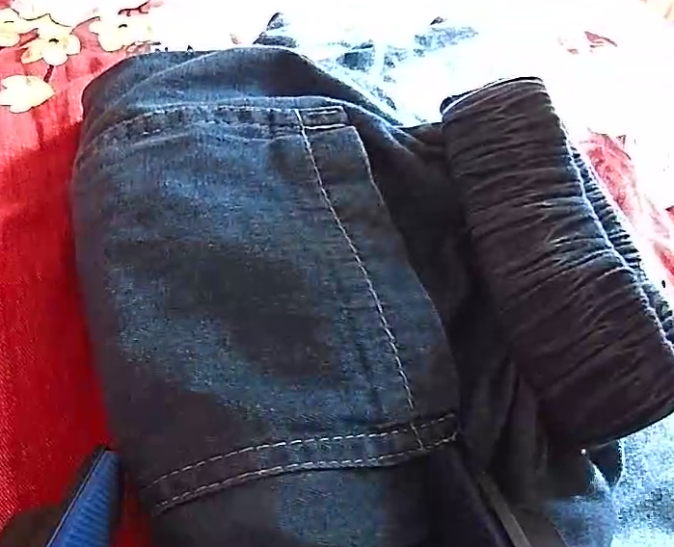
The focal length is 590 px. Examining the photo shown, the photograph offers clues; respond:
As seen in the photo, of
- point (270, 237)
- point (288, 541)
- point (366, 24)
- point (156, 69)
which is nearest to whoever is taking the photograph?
point (288, 541)

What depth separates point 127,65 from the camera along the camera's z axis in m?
0.17

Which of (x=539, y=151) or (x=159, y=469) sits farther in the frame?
(x=539, y=151)

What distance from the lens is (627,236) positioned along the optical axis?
0.14 metres

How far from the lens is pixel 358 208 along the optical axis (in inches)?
5.64

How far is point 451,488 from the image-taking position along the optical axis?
0.10 m

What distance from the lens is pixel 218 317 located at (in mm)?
121

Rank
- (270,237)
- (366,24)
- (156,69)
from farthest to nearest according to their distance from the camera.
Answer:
(366,24) → (156,69) → (270,237)

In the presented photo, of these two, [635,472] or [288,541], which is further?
[635,472]

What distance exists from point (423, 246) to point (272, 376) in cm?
5.0

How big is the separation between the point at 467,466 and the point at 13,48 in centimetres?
23.3

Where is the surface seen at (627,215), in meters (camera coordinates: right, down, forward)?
(0.131, -0.028, 0.245)

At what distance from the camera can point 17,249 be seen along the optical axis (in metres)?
0.15

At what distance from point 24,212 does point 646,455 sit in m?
0.20

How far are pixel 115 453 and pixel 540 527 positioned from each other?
0.08 metres

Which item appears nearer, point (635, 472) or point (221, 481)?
point (221, 481)

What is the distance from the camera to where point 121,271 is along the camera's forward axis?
0.13 metres

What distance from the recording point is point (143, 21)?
0.24 metres

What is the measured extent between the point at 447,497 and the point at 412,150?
0.294ft

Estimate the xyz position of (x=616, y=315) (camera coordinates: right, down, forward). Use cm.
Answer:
(5.9, 0.8, 11.5)

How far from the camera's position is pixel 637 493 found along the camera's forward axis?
147mm

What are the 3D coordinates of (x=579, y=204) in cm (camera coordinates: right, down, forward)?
(5.9, -1.7, 13.6)

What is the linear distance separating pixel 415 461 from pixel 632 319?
0.178 ft
